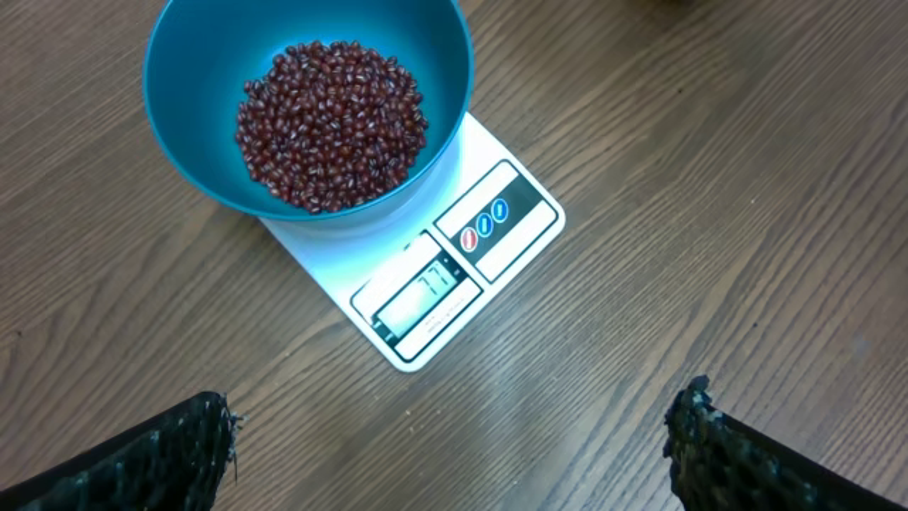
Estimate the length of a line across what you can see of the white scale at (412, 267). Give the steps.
True span ≈ 15.2 cm
Edge pixels: (334, 300), (503, 145)
Span in the image = sqrt((503 - 334)^2 + (300 - 145)^2) = 229 px
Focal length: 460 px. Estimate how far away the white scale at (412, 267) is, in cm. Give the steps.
Distance from the camera = focal length * true span / span in the image = 460 * 15.2 / 229 = 30.5 cm
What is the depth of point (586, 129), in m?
0.343
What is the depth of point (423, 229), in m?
0.301
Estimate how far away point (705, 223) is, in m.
0.330
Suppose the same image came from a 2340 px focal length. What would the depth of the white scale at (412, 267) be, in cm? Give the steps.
Distance from the camera = focal length * true span / span in the image = 2340 * 15.2 / 229 = 155.3 cm
